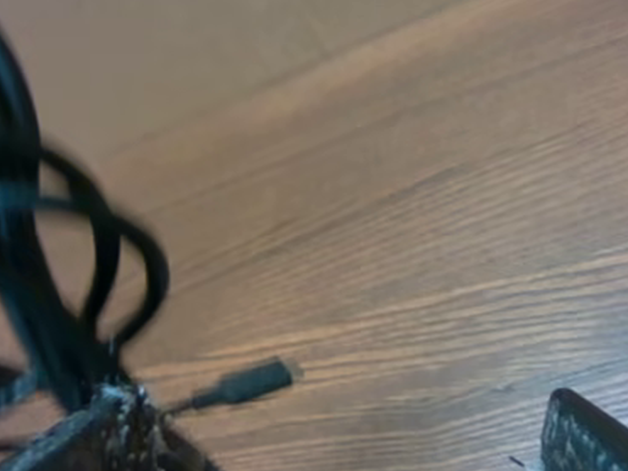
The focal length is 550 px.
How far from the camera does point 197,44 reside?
0.667m

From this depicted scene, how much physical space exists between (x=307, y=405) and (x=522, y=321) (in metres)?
0.156

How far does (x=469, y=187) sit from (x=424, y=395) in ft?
0.562

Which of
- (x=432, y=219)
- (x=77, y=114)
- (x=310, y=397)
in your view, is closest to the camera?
(x=310, y=397)

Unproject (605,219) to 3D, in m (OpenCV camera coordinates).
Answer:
(0.195, -0.011, 0.353)

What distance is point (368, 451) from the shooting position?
34.4 centimetres

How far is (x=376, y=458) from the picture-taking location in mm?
338

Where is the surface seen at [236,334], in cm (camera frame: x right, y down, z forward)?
(-6.3, 8.1, 46.0)

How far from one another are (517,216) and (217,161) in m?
0.369

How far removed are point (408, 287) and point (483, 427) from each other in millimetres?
117

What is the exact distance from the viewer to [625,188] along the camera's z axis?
1.178ft

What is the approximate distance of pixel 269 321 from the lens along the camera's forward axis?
1.478ft

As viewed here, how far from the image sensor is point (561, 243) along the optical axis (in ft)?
1.180

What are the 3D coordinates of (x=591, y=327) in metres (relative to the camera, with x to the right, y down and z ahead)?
(0.166, 0.055, 0.317)

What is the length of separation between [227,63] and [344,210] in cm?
30.7

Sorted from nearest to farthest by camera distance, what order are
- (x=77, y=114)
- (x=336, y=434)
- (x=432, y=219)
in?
(x=336, y=434), (x=432, y=219), (x=77, y=114)

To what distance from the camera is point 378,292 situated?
16.27 inches

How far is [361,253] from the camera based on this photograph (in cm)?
44.6

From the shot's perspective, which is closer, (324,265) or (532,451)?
(532,451)

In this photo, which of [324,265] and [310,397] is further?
[324,265]

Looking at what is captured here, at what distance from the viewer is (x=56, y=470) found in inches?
2.69

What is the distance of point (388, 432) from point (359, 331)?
0.079 meters

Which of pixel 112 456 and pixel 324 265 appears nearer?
pixel 112 456
